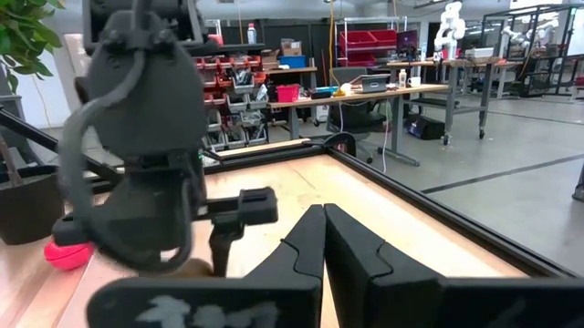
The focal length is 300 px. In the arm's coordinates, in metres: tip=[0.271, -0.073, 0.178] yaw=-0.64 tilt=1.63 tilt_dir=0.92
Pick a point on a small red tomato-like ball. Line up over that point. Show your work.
Small red tomato-like ball: pixel (67, 258)
Going straight down, the gripper lands: below the image
Gap right in the image ≈ -0.315 m
Gap up in the image ≈ 0.227 m
Image right, in the arm's axes = (cos(yaw), sin(yaw)) = (cos(-0.64), sin(-0.64)) = (0.802, -0.597)
Image up, in the arm's axes = (-sin(yaw), cos(yaw)) = (0.597, 0.802)
Move = gap right × image right + gap up × image up = -0.315 × (0.802, -0.597) + 0.227 × (0.597, 0.802) = (-0.117, 0.370) m
New position = tip + move = (0.271, -0.073) + (-0.117, 0.370) = (0.154, 0.297) m
Distance to move = √((-0.117)² + 0.370²) = 0.388 m
Lined up before moving (within 0.02 m)? 0.388 ≥ 0.02, so no
